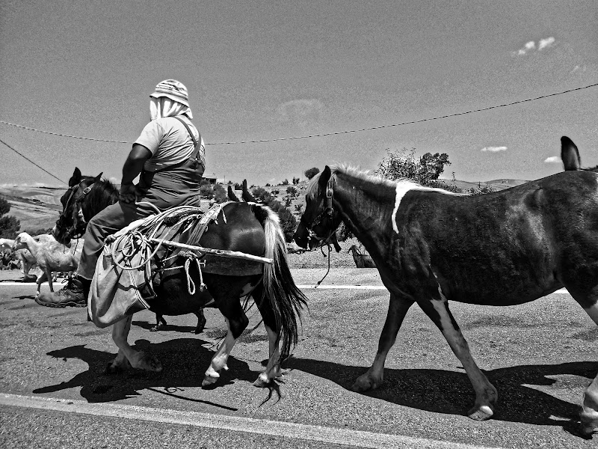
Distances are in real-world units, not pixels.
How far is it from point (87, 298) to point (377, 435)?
3145 millimetres

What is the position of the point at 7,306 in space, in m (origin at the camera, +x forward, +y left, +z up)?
(9.55, 6.49, -1.82)

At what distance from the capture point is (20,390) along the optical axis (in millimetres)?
4277

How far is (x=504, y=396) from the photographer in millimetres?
3656

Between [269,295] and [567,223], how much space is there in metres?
2.58

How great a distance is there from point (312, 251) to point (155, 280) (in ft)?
36.7

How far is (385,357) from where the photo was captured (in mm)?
4000

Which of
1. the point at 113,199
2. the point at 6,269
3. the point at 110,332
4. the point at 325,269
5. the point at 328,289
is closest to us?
the point at 113,199

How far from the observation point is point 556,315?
20.1ft

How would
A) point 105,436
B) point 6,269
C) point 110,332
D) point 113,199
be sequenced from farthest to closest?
point 6,269
point 110,332
point 113,199
point 105,436

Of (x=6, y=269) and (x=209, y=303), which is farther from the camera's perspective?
(x=6, y=269)

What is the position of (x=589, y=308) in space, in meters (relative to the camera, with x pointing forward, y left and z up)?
(3.02, -2.04, -0.59)

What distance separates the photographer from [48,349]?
5.77m

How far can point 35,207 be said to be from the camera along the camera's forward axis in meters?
51.8

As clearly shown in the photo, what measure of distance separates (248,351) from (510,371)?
117 inches

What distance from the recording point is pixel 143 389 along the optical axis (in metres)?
4.21

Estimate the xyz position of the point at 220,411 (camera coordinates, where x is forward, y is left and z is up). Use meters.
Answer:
(3.63, 0.66, -1.57)

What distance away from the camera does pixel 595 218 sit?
300 cm

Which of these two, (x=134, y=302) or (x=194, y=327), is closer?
(x=134, y=302)

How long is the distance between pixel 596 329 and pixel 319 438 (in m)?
4.25

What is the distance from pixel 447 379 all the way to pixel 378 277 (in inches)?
257

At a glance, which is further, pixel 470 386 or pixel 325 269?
pixel 325 269

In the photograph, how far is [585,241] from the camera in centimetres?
297
